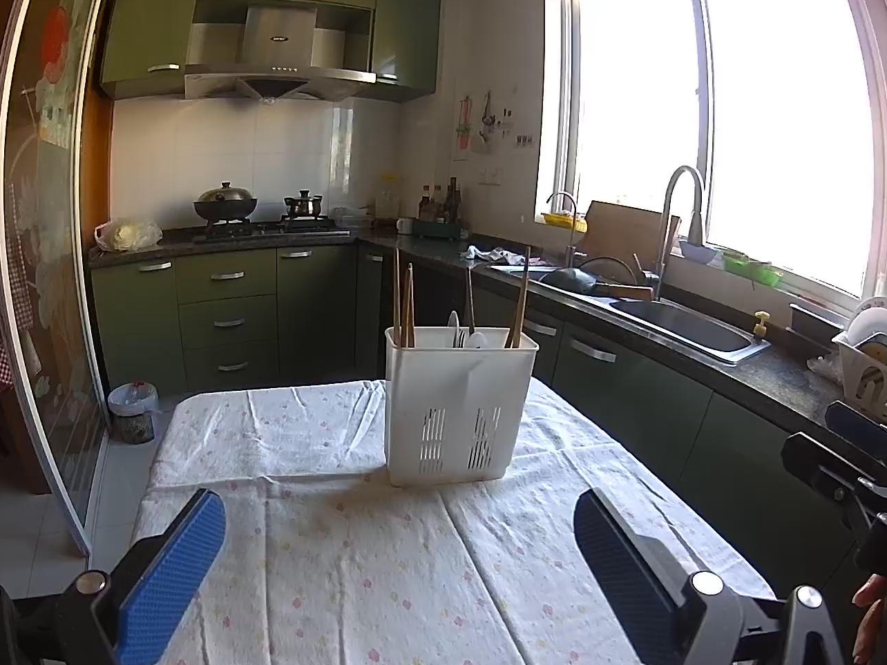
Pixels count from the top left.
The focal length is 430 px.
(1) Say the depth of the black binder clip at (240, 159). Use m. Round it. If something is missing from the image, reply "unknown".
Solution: unknown
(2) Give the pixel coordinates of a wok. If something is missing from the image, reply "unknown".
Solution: (226, 203)
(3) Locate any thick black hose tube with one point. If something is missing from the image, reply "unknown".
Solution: unknown
